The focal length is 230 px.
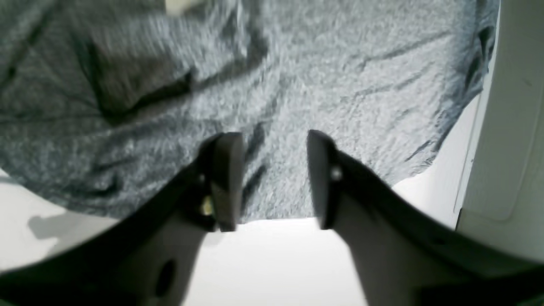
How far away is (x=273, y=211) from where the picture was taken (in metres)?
0.217

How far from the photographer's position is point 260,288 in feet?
0.821

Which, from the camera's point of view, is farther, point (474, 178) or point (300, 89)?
point (474, 178)

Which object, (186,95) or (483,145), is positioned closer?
(186,95)

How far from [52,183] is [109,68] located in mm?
64

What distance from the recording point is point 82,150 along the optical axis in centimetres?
11.8

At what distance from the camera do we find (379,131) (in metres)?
0.285

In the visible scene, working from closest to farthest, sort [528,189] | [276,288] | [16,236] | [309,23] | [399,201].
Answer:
[399,201] → [16,236] → [309,23] → [276,288] → [528,189]

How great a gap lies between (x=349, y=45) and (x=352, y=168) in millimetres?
164

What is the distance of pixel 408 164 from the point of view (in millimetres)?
379

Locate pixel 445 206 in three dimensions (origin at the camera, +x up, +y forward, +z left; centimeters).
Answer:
(-11.9, 52.1, -38.8)

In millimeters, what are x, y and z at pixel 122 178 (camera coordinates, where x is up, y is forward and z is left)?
(-14, 134, 87)

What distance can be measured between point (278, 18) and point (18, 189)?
0.561 feet

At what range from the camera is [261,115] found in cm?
17.5

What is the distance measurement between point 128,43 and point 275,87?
94 mm

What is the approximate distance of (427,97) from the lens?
0.339 metres

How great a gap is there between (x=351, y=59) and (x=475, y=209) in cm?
51.7

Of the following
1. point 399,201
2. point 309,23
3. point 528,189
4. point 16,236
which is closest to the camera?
point 399,201

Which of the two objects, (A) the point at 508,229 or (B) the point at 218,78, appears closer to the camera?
(B) the point at 218,78

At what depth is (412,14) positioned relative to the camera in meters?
0.246

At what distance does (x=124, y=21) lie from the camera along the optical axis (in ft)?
0.364

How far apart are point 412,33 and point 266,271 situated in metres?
0.304

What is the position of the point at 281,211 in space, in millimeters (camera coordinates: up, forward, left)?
(-55, 224, -8)
